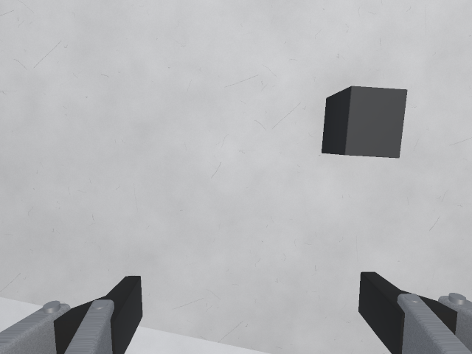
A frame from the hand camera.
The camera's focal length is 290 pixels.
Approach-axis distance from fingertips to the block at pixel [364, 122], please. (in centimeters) 8.3
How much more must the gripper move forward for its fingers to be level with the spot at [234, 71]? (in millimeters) 134
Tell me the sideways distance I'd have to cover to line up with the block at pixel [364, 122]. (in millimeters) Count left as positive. -83
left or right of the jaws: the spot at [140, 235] left
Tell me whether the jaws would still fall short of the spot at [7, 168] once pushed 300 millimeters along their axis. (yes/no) No.
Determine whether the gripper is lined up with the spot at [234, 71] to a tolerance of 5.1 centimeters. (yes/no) No.
